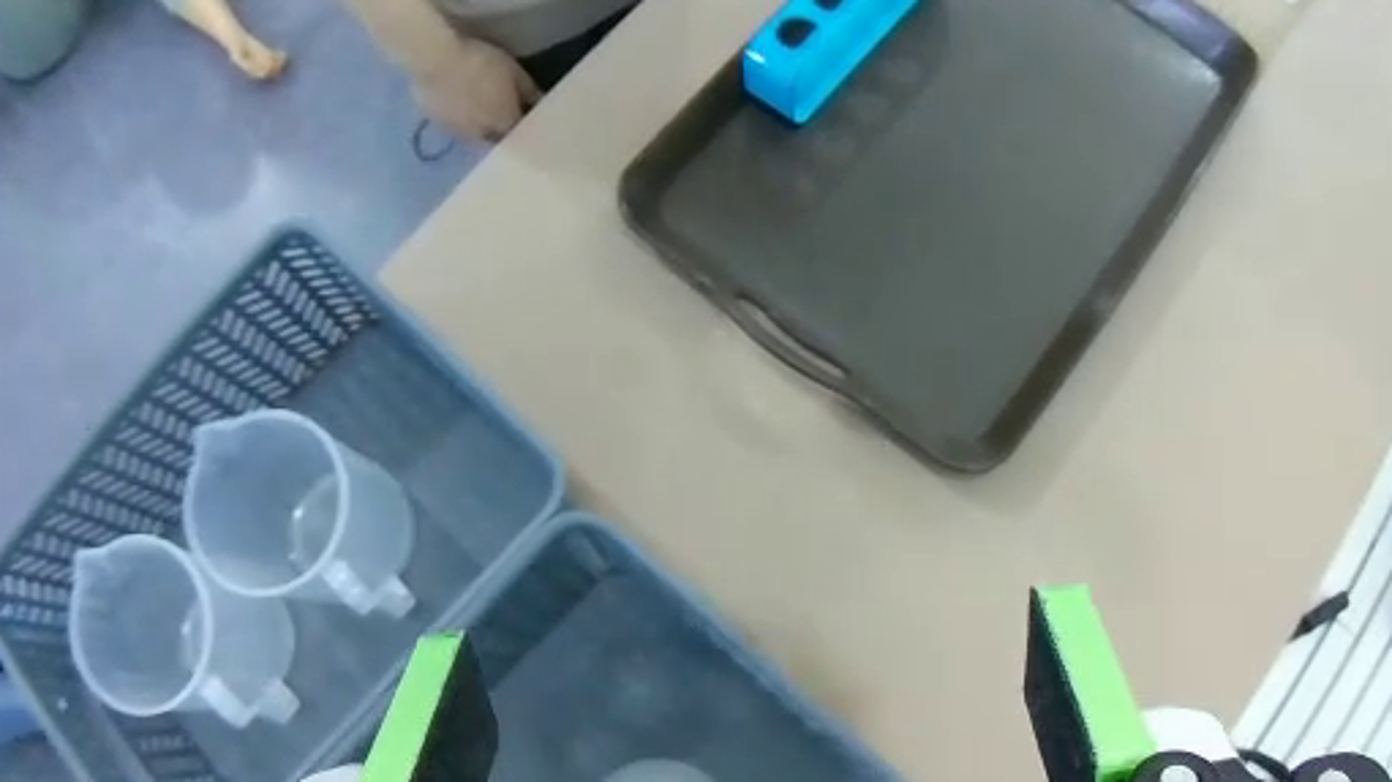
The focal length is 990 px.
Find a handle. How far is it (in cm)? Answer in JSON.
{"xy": [810, 363], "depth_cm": 54.7}
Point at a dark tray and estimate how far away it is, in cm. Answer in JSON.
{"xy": [924, 249], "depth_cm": 59.5}
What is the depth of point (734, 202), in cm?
61.8
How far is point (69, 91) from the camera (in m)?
1.93
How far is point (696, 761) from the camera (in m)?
0.51
